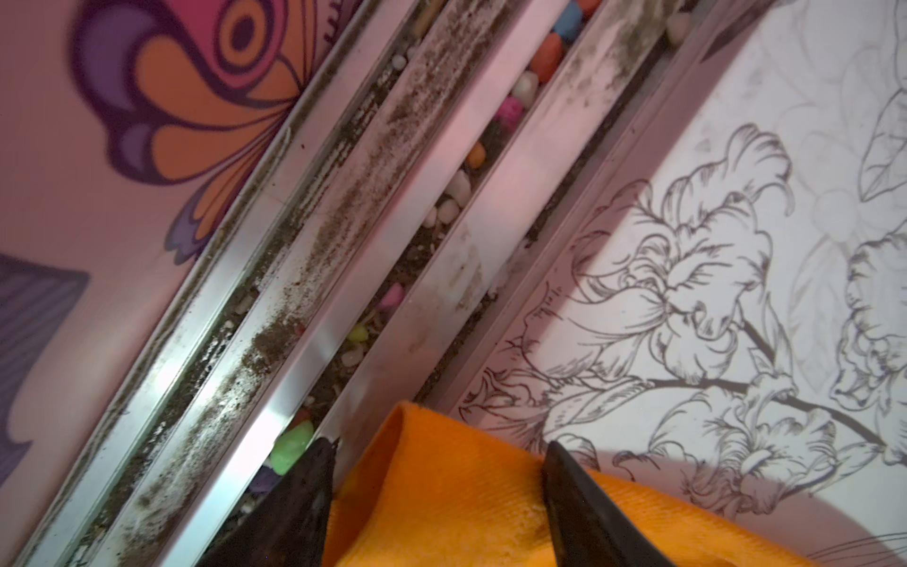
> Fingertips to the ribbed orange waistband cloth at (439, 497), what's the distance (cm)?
1.7 centimeters
